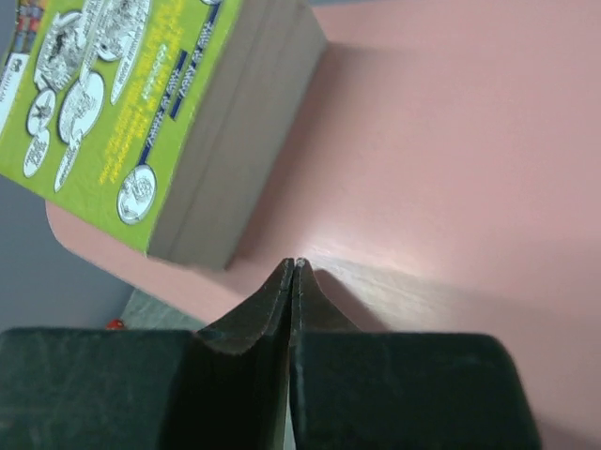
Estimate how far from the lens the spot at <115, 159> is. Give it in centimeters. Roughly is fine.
It's 15 centimeters away.
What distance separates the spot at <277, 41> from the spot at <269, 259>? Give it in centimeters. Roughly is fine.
Roughly 9 centimeters in a straight line.
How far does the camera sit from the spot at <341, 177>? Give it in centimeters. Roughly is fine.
It's 16 centimeters away.
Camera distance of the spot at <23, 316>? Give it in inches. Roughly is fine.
It's about 24 inches away.
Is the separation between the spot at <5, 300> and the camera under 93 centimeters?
yes
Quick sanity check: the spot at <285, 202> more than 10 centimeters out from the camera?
yes
